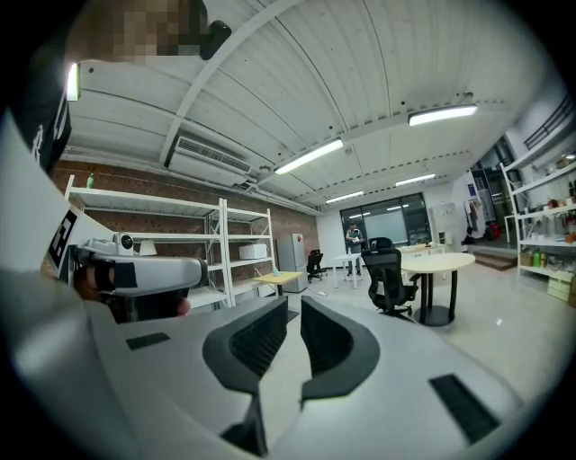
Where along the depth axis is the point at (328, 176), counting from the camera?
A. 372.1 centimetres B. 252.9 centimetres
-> A
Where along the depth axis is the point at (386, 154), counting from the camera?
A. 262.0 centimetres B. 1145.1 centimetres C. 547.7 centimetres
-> A
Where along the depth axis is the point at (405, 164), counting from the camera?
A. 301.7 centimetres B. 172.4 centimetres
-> A
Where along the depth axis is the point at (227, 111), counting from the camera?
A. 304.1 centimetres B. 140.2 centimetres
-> B
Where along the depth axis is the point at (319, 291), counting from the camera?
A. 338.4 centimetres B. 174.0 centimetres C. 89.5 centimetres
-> A
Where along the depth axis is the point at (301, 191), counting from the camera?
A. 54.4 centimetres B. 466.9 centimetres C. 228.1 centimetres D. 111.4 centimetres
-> B
